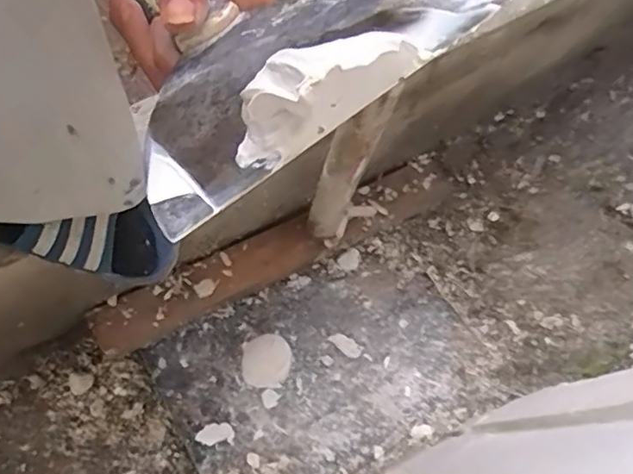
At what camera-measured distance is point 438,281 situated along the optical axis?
2.830 ft

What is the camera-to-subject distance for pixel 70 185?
0.449m

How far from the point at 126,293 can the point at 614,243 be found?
720 mm

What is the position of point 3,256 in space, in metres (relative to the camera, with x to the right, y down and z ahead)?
(-0.314, 0.019, 0.538)

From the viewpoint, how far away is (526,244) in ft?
2.944

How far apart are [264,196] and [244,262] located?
10.6 centimetres

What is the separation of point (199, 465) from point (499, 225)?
574mm

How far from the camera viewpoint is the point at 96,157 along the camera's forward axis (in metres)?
0.422

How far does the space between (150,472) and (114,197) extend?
0.420m

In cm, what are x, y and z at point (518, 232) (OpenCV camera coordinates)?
(30.9, -0.5, 90.6)

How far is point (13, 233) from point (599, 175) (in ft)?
2.769

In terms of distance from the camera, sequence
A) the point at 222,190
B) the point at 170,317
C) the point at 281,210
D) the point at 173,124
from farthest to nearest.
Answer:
1. the point at 281,210
2. the point at 170,317
3. the point at 173,124
4. the point at 222,190

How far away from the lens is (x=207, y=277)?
77.1 cm

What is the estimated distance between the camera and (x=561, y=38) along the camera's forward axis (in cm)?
88.0

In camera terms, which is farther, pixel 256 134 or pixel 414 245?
pixel 414 245

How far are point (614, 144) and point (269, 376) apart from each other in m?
0.657

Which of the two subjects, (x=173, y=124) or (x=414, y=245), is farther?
(x=414, y=245)

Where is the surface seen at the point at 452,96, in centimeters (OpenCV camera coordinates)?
(18.3, -19.1, 81.0)

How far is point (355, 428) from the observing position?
726 millimetres

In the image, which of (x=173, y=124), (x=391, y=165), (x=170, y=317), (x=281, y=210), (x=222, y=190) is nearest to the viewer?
(x=222, y=190)

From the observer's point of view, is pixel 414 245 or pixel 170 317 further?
pixel 414 245

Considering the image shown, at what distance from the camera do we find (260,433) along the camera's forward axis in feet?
2.322

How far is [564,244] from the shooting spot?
88.9 cm
